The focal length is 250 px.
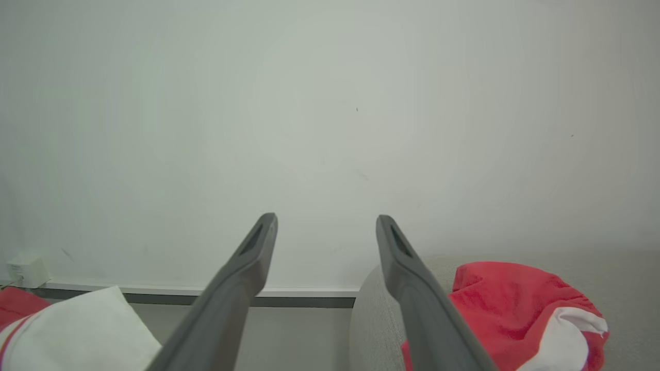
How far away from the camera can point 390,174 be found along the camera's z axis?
65.5 cm

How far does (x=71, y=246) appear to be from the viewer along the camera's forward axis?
733 mm

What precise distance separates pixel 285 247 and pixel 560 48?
83.3 centimetres

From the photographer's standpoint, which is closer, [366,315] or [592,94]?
[366,315]

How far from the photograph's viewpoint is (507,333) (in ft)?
0.743

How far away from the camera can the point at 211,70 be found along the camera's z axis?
56.9 cm

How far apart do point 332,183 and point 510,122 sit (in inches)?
18.21

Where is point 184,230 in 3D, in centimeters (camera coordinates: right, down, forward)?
(-41.2, 7.0, 71.4)

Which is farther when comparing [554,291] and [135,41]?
[135,41]

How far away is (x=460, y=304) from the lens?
0.265m

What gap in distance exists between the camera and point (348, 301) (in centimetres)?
80.3

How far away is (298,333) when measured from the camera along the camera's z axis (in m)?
0.721

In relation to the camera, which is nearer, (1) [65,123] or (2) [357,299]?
(2) [357,299]

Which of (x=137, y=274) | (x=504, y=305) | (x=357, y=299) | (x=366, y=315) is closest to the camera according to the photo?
(x=504, y=305)

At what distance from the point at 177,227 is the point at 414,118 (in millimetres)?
701

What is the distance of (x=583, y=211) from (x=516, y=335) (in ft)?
2.378

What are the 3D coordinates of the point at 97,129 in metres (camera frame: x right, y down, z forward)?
(-0.585, -0.195, 0.615)

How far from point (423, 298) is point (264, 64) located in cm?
62.8

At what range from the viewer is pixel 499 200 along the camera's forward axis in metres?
0.677

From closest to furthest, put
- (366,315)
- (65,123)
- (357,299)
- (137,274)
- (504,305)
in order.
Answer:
(504,305) < (366,315) < (357,299) < (65,123) < (137,274)

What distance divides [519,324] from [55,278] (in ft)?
3.953

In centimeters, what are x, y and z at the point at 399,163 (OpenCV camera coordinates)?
(18.0, -10.9, 64.5)

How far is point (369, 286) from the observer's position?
1.524 ft
